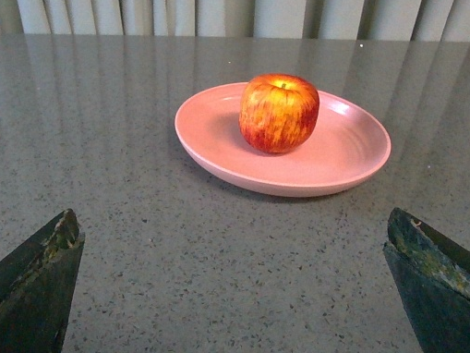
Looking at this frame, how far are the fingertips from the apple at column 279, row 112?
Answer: 21.4 centimetres
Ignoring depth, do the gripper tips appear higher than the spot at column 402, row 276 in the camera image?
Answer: Yes
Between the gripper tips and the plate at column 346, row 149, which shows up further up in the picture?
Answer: The plate at column 346, row 149
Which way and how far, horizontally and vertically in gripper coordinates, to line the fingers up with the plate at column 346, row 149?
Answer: Right: 13.6 centimetres / down: 11.5 centimetres
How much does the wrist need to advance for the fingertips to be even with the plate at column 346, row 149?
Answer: 21.7 centimetres
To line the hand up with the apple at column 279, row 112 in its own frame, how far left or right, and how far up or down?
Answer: Right: 6.2 centimetres / down: 6.5 centimetres
